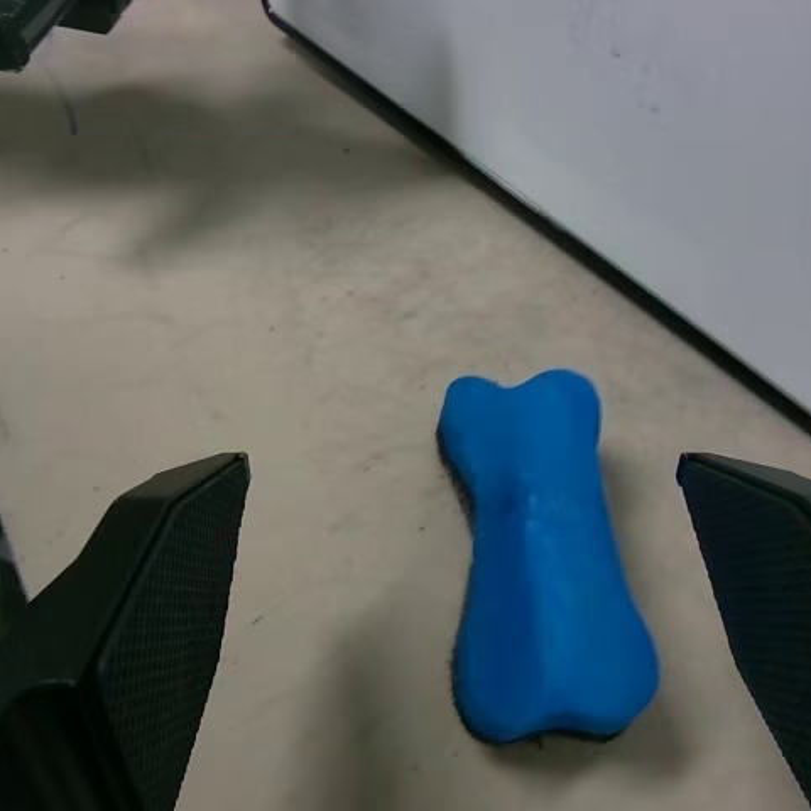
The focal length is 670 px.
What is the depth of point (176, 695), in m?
0.07
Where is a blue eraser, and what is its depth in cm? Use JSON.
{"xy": [556, 651], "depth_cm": 11.9}
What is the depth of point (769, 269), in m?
0.16
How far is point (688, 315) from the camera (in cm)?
18.5
